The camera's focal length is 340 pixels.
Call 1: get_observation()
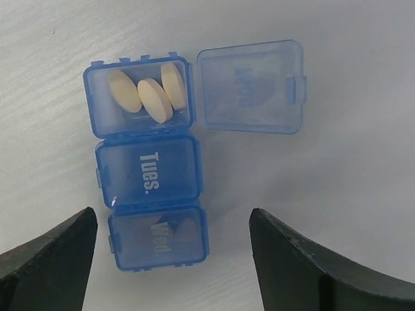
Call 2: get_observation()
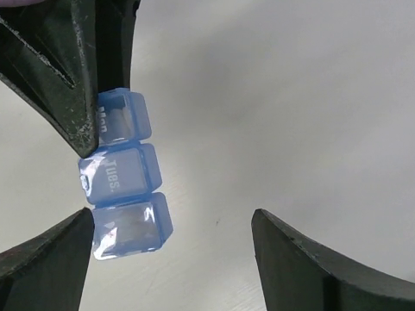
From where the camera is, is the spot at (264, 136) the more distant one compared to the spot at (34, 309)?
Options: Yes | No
Yes

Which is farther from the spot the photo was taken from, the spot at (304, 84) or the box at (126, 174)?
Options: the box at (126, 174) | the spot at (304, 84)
the spot at (304, 84)

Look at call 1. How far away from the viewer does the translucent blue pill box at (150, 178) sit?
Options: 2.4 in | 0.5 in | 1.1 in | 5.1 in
5.1 in

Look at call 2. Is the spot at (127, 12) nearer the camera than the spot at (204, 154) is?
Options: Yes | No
Yes

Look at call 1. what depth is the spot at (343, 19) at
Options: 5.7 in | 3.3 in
5.7 in

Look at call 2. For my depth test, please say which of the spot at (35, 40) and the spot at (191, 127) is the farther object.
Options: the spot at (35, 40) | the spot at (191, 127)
the spot at (191, 127)

